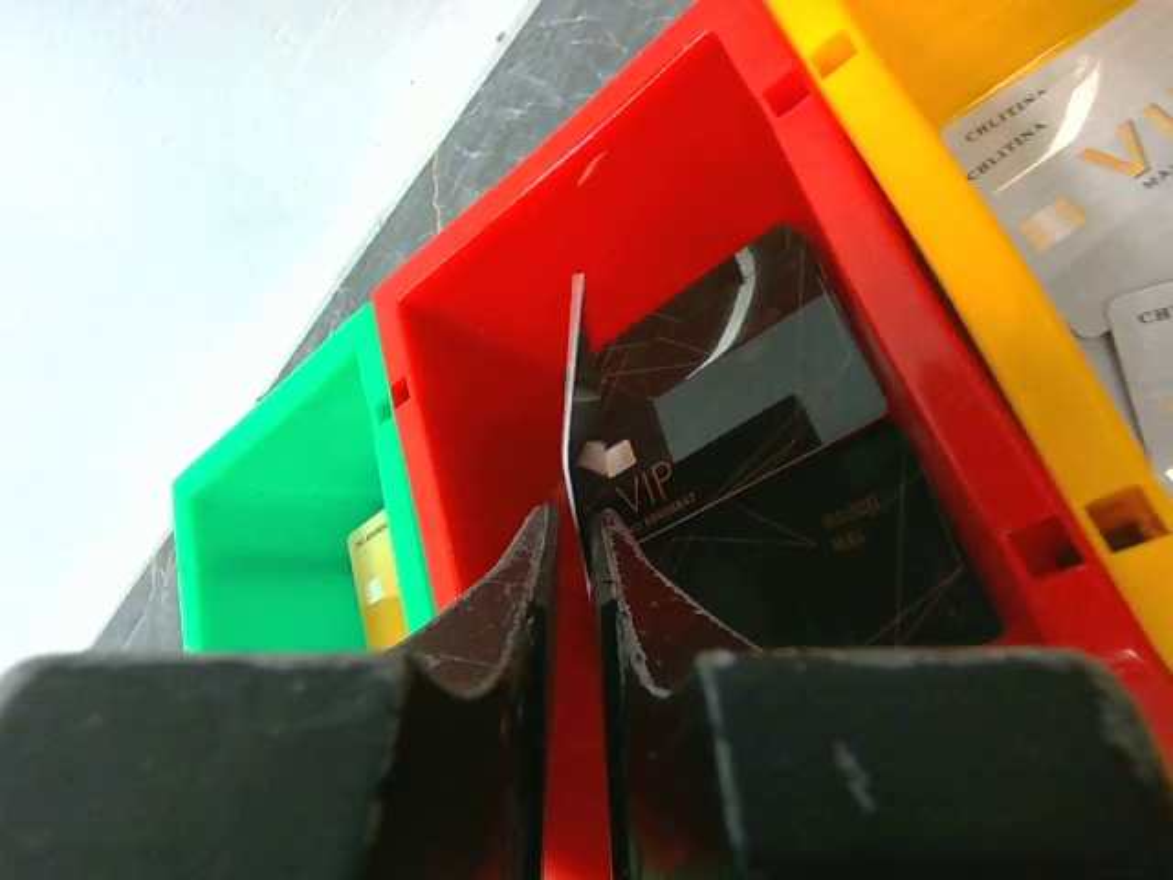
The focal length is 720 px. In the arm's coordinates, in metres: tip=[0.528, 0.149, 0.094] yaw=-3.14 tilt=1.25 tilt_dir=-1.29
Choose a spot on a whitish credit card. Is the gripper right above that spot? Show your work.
Whitish credit card: pixel (1142, 312)
Spot straight below the gripper: (720, 552)
Error right in the picture ≈ 0.101 m
Error up in the picture ≈ 0.042 m
Picture right, in the arm's axes = (cos(yaw), sin(yaw)) = (cos(-3.14), sin(-3.14)) = (-1.000, -0.002)
Picture up, in the arm's axes = (-sin(yaw), cos(yaw)) = (0.002, -1.000)
Move = error right × picture right + error up × picture up = 0.101 × (-1.000, -0.002) + 0.042 × (0.002, -1.000) = (-0.101, -0.042) m
Goal = tip + move = (0.528, 0.149) + (-0.101, -0.042) = (0.427, 0.107) m
Length of the move = √((-0.101)² + (-0.042)²) = 0.109 m
Lined up (within 0.02 m)? 0.109 ≥ 0.02, so no
